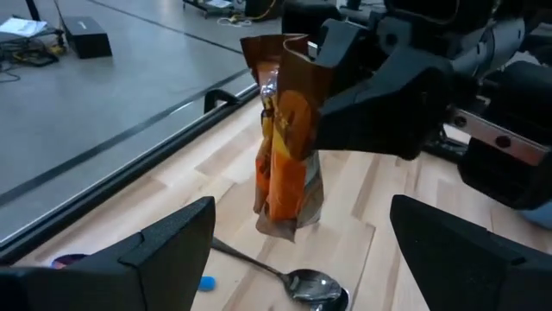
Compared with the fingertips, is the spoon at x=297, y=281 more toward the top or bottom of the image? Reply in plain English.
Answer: The spoon at x=297, y=281 is nearer the bottom of the image than the fingertips.
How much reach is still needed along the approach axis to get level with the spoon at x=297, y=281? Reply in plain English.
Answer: Around 169 mm forward.
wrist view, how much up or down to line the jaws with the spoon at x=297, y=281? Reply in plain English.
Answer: Just 199 mm down.
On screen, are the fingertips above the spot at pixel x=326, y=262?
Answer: Yes.
